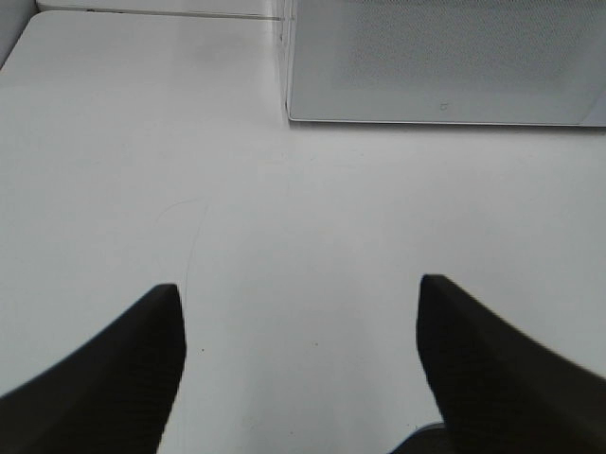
### Relative to the camera, is the surface at [270, 64] farther off than the surface at [327, 270]?
A) Yes B) No
A) Yes

### Say which is more distant from the camera: the surface at [386, 302] or the surface at [360, 128].
A) the surface at [360, 128] B) the surface at [386, 302]
A) the surface at [360, 128]

### Please tell me the depth of the surface at [142, 377] as seen from the camera.
A) 93 mm B) 136 mm
A) 93 mm

### 700 mm: is the surface at [123, 258] farther than that from the camera?
A) No B) Yes
A) No

